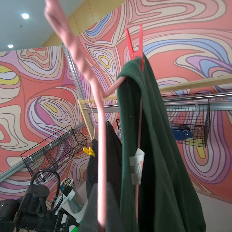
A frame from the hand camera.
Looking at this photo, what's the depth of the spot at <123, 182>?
0.092 metres
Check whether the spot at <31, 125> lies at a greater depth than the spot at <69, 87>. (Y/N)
N
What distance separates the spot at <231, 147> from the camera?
0.610 metres
